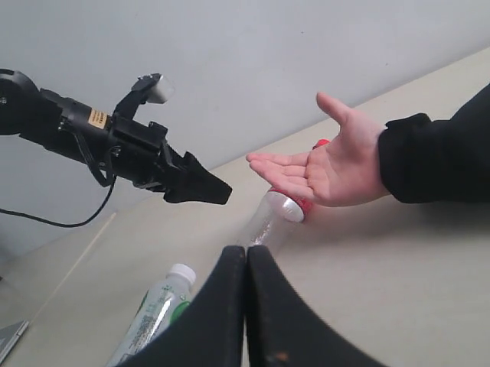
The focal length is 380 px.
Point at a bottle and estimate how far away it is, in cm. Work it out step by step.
Pixel: (279, 212)
Opposite edges: (255, 211), (291, 233)
Apparent span = sqrt((291 - 255)^2 + (233 - 211)^2) = 42 px
True span: about 5.7 cm
Distance = focal length * true span / apparent span = 380 * 5.7 / 42 = 51.6 cm
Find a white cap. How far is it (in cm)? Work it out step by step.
Pixel: (179, 269)
Opposite edges: (171, 267), (195, 279)
Apparent span = sqrt((195 - 171)^2 + (279 - 267)^2) = 27 px
True span: about 3.8 cm
Distance = focal length * true span / apparent span = 380 * 3.8 / 27 = 53.5 cm
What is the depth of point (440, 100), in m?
0.55
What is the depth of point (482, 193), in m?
0.31
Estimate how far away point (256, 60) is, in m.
0.69
